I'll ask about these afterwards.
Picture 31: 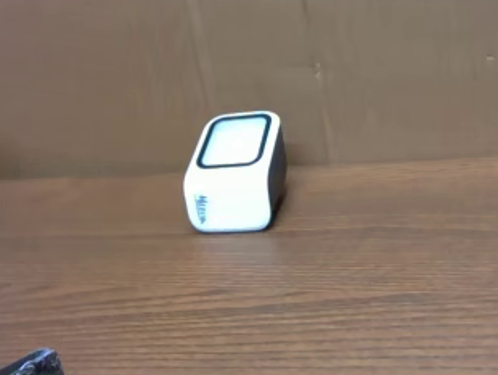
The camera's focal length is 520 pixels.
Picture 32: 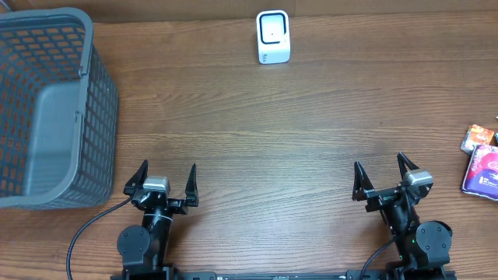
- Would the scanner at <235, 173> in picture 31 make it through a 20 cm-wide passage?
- yes
